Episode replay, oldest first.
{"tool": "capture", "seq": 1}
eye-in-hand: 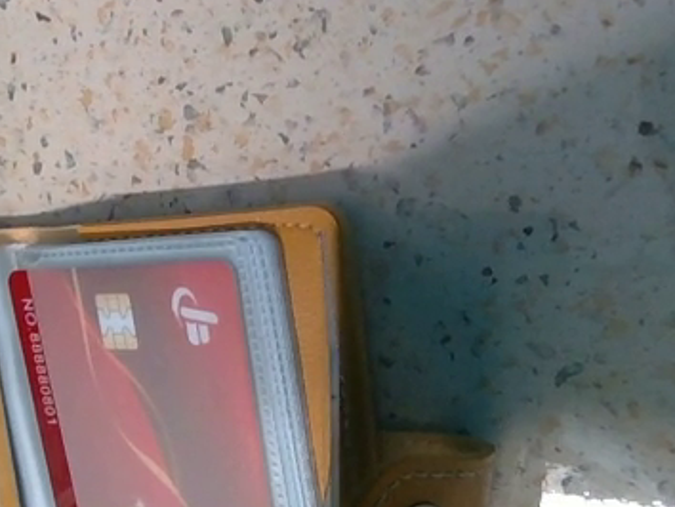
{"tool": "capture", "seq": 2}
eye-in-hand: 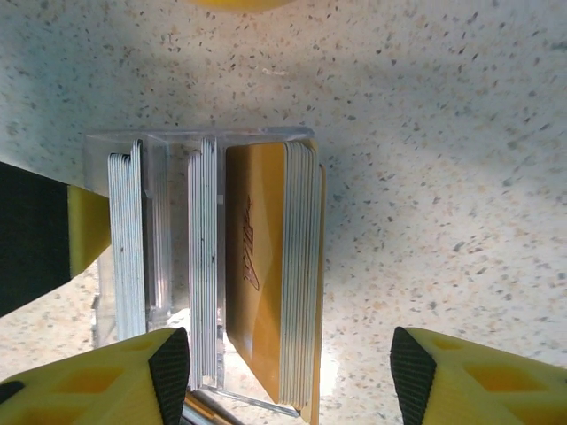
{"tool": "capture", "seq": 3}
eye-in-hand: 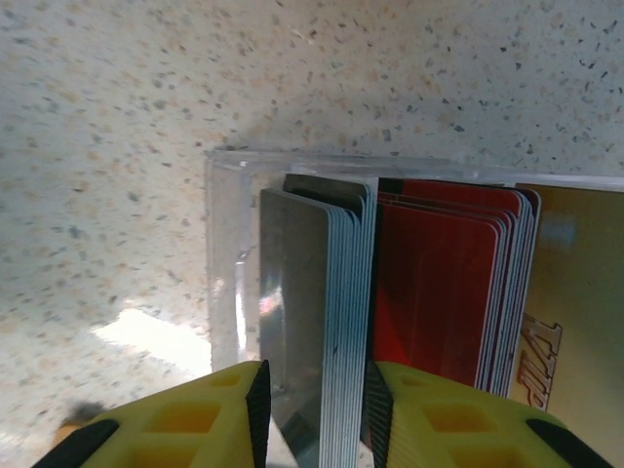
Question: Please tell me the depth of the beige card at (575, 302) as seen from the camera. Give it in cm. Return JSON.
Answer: {"result_cm": 9.6}

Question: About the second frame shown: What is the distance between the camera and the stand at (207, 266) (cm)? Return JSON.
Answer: {"result_cm": 12.2}

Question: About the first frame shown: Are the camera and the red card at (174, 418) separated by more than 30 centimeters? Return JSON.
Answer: {"result": false}

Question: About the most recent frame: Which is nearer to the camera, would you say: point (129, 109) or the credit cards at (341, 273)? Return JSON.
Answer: {"result": "credit cards at (341, 273)"}

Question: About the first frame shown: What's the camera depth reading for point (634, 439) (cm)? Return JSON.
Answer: {"result_cm": 11.3}

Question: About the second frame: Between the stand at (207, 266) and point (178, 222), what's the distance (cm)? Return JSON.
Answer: {"result_cm": 7.6}

